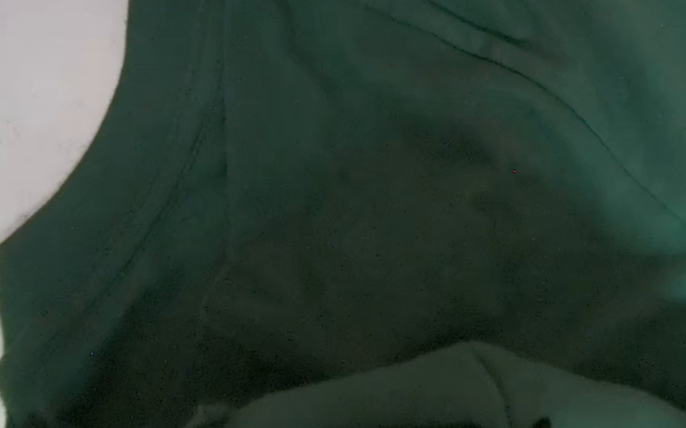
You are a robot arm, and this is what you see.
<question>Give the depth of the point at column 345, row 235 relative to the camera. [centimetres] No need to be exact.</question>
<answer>Somewhere near 18 cm.</answer>
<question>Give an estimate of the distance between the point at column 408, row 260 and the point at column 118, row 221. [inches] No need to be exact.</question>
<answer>About 3 in apart.</answer>
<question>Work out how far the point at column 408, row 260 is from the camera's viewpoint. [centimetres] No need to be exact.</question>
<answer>The depth is 18 cm.</answer>
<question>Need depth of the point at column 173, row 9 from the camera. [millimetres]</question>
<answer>The point at column 173, row 9 sits about 180 mm away.</answer>
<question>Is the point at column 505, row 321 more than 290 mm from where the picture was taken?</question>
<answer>no</answer>
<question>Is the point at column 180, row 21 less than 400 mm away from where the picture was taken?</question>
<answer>yes</answer>
